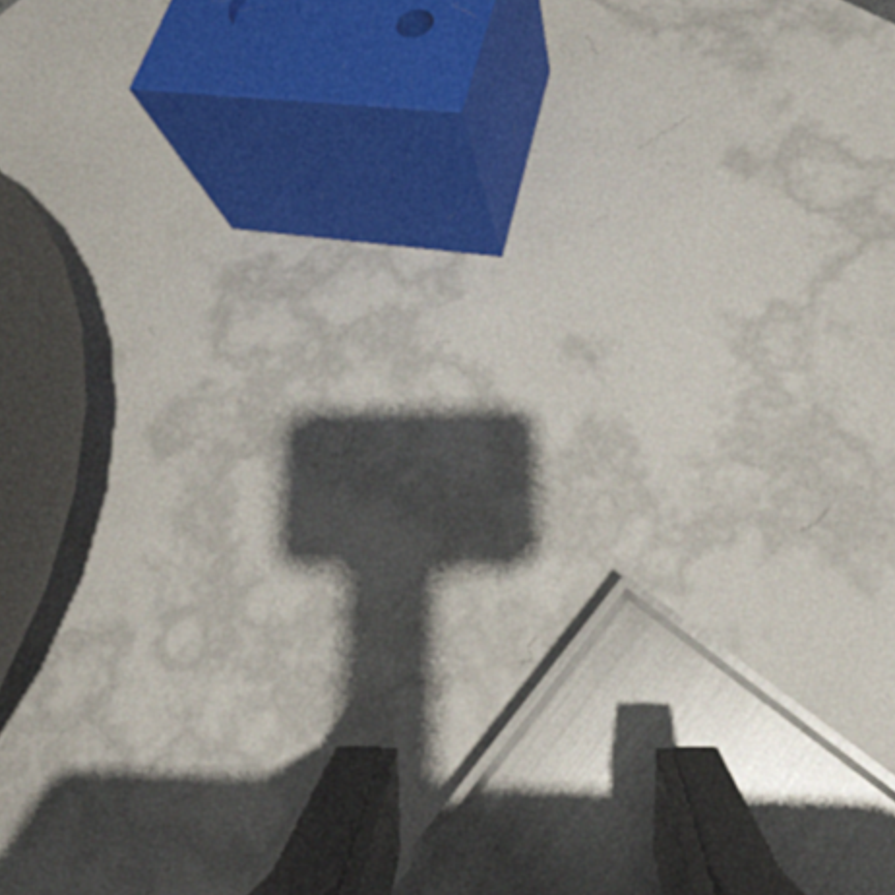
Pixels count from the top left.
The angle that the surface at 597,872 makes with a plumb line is 90 deg.
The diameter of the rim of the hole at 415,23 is 8 mm.
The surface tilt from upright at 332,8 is 90 deg.
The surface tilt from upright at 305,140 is 0 deg.
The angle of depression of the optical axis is 65 deg.
